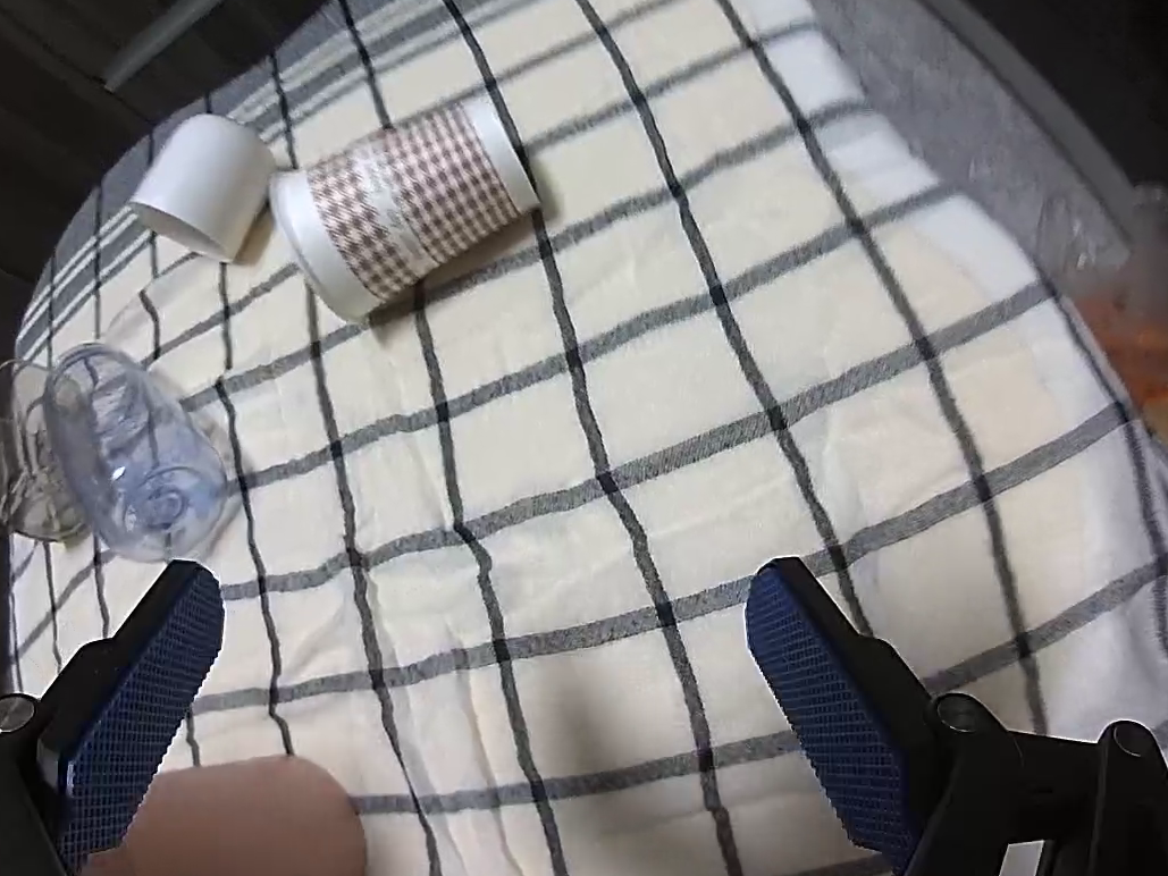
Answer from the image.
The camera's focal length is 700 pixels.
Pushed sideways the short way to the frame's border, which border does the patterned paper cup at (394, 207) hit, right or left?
left
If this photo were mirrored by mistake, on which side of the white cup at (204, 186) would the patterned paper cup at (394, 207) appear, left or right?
left
